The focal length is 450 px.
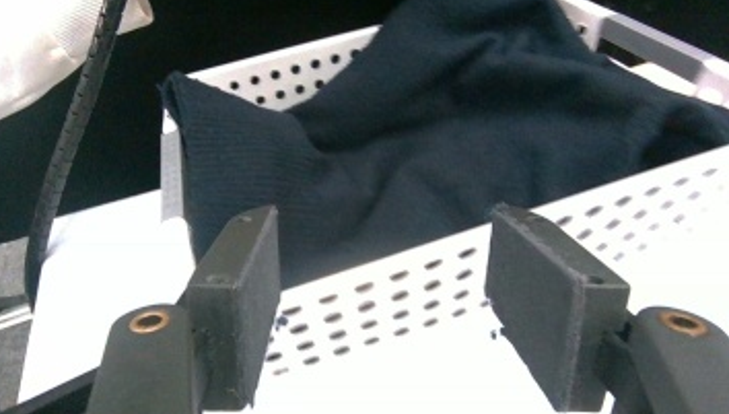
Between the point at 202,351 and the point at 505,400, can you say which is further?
the point at 505,400

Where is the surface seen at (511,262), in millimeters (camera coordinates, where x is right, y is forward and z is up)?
(31, 95, -12)

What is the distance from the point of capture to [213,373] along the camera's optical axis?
0.07 m

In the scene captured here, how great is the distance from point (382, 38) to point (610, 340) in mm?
273

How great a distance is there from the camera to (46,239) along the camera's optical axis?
27.1cm

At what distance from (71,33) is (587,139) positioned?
311 mm

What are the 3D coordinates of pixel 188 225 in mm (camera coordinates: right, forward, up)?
(-81, 200, -9)

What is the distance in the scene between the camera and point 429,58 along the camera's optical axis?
29.8cm

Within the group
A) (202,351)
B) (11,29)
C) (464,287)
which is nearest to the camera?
(202,351)

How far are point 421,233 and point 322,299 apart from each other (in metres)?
0.09

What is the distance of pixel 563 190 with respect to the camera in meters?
0.26

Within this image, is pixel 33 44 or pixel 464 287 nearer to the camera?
pixel 464 287

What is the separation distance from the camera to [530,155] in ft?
0.90

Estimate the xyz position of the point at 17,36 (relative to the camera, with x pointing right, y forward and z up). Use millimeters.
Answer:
(-198, 245, 98)

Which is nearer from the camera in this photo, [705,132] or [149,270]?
[705,132]

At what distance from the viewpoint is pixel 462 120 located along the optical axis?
30.5 centimetres

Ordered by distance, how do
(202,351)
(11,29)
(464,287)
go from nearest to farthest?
(202,351) → (464,287) → (11,29)

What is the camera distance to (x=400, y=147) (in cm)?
29.7

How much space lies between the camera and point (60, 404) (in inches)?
2.48

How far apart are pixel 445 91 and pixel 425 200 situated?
89 millimetres

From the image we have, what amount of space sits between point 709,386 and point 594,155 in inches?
8.97

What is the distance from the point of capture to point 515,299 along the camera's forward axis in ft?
0.31
